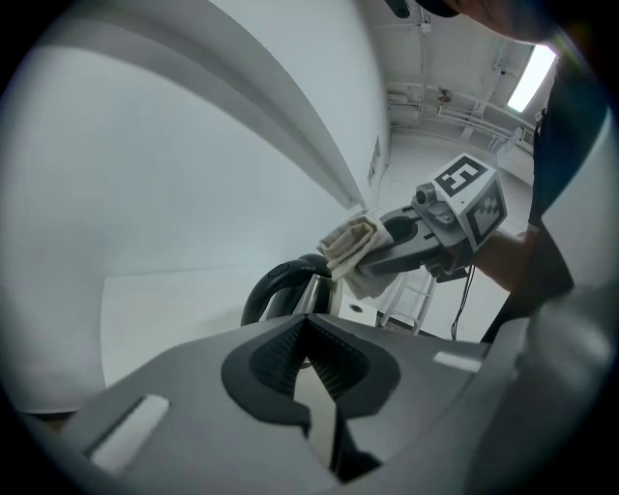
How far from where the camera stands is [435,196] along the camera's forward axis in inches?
5.99

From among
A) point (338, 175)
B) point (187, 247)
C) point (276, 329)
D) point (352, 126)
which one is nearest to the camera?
point (276, 329)

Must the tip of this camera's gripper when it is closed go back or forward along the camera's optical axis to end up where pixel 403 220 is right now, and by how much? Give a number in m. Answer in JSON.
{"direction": "forward", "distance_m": 0.082}

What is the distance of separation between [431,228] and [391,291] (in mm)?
2033

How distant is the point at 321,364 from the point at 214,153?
54.2 centimetres

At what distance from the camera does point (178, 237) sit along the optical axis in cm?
35.9

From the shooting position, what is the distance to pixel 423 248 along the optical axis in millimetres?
147

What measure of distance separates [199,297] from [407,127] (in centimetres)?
285.9

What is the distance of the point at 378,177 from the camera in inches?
68.97

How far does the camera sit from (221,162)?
386 mm

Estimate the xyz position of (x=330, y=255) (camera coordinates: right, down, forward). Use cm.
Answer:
(2.6, 1.2, 18.2)

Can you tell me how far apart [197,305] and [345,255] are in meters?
0.38

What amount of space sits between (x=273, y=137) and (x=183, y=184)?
375 millimetres

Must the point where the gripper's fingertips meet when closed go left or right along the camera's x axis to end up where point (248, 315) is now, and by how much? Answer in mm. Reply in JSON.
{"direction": "left", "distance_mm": 97}

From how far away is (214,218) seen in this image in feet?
1.45

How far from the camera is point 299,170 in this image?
0.69m

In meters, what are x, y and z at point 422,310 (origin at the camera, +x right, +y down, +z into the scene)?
(1.503, 0.867, 1.569)

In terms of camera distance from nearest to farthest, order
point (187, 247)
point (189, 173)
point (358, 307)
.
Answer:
point (189, 173)
point (187, 247)
point (358, 307)

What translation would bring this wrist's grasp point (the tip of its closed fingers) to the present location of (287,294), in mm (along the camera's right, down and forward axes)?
(-45, 28, 127)

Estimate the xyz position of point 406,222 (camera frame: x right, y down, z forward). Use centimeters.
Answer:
(14.2, -3.4, 18.9)

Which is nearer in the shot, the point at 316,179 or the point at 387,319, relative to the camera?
the point at 316,179

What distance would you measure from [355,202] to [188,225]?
152.2cm

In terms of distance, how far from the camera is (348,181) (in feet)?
3.40

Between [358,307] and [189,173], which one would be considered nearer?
[189,173]

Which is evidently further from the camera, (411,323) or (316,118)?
(411,323)

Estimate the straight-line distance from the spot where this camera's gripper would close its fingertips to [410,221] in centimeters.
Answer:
17.9

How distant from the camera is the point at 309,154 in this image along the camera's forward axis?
70.3cm
